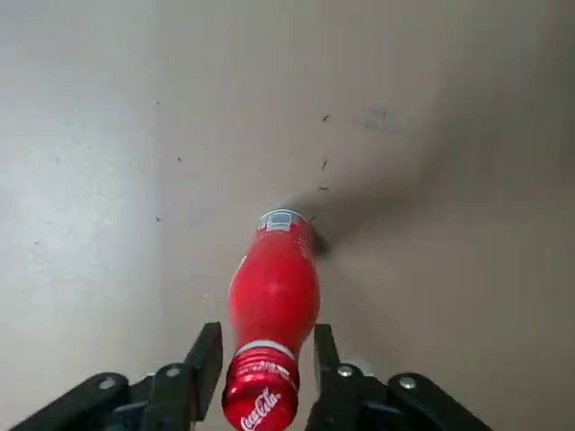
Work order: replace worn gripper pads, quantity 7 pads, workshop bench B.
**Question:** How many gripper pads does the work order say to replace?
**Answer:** 7 pads

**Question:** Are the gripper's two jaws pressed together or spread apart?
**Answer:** The two jaws are spread apart.

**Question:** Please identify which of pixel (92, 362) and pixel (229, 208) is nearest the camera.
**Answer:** pixel (229, 208)

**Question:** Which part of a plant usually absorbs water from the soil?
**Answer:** The roots

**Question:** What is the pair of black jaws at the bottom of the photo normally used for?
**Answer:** Gripping and holding objects

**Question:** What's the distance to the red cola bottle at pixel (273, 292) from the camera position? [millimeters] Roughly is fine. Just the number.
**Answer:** 169

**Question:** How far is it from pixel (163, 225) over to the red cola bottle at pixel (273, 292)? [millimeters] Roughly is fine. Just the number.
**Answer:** 167

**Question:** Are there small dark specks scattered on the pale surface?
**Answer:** Yes, several small dark specks are scattered on it.

